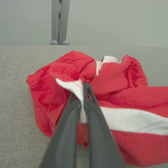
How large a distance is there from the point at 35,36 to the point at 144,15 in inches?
25.31

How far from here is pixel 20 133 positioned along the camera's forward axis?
14.1 cm

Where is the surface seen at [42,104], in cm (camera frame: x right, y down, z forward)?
(-5.2, 2.6, 14.2)

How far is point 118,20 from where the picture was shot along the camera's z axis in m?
0.64

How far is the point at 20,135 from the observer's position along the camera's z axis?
0.14m

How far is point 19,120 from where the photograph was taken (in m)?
0.15

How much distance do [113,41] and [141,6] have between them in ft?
0.76

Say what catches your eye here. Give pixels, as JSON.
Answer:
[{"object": "garment", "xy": [127, 98]}]

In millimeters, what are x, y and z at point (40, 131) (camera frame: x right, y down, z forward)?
(-57, 62, 148)

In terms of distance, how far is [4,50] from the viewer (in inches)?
10.24

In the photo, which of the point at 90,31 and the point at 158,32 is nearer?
the point at 90,31

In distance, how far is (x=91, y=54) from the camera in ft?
1.02

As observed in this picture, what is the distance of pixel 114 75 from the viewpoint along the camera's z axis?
0.471 feet

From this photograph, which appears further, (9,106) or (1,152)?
(9,106)

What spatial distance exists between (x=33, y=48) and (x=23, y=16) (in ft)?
0.94

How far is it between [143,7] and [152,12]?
0.295 feet

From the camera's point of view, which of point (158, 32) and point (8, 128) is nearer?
point (8, 128)

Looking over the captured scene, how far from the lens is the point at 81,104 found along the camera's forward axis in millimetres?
80
